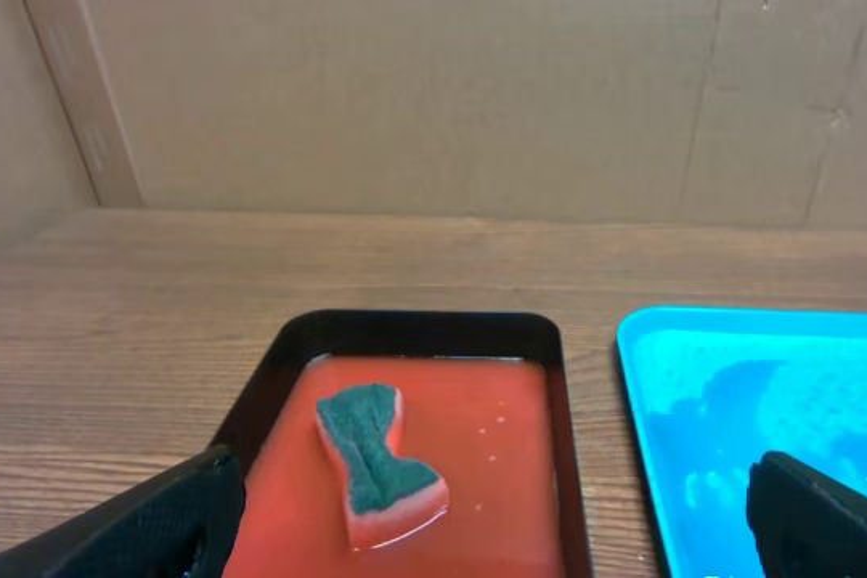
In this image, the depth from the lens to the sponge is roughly 25.6 centimeters.
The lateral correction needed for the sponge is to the left.
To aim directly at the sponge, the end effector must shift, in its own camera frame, down.
